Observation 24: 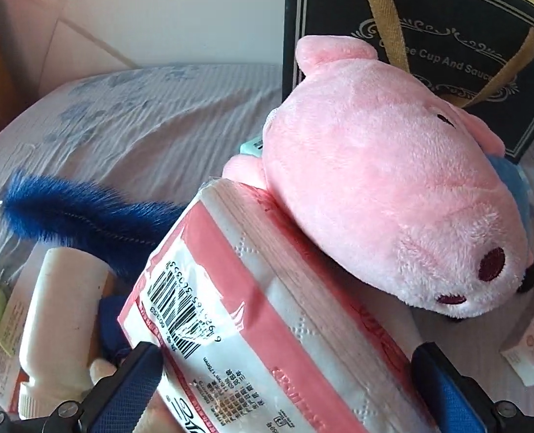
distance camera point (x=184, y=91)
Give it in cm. 33 cm
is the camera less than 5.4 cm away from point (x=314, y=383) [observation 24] no
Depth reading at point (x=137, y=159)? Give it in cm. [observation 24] 26 cm
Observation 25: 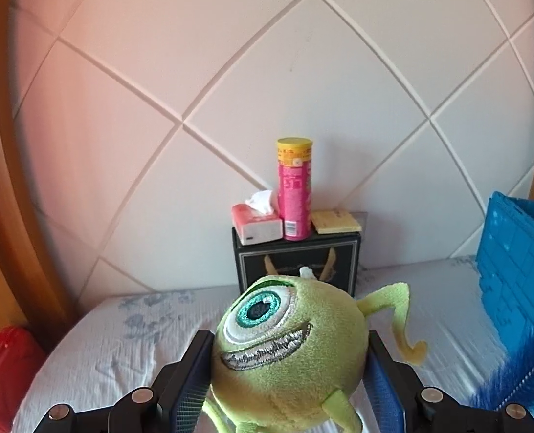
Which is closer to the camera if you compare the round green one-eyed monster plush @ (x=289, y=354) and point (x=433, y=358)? the round green one-eyed monster plush @ (x=289, y=354)
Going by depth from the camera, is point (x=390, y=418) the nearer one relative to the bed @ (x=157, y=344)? yes
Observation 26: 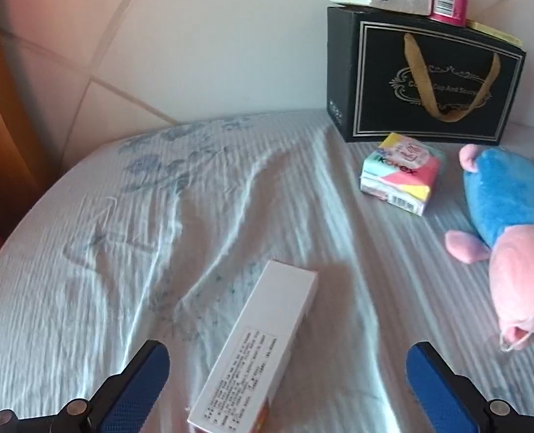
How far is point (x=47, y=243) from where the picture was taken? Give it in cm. 32 cm
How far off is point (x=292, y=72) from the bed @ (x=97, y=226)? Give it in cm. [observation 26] 36 cm
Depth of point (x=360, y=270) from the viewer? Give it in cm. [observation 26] 24 cm
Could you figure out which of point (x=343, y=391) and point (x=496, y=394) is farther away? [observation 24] point (x=496, y=394)
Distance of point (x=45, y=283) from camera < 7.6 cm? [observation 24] no
